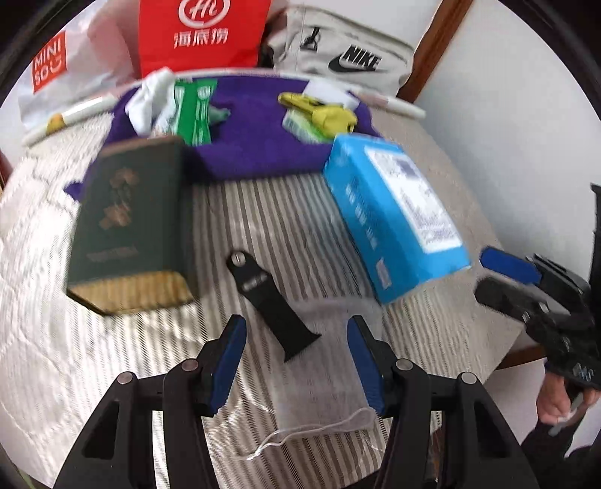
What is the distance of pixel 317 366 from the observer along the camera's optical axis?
15.2 cm

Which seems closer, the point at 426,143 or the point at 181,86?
the point at 181,86

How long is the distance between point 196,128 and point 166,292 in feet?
0.580

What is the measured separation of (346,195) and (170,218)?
0.494 feet

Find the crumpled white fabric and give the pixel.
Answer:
(150, 100)

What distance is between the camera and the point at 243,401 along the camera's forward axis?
12.9cm

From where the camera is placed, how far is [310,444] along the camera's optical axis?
0.123 meters

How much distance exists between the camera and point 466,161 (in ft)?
1.538

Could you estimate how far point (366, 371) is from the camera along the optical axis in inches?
3.28

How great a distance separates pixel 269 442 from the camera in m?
0.119

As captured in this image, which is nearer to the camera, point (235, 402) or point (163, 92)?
point (235, 402)

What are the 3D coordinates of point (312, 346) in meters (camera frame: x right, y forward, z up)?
(0.011, 0.158, -0.061)

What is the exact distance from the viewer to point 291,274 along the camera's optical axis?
7.05 inches

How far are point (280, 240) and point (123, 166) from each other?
137 mm

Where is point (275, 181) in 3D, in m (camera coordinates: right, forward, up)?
(-0.021, 0.221, 0.080)

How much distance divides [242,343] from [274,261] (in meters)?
0.085

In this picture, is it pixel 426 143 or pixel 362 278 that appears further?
pixel 426 143

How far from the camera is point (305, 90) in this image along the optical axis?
280 mm
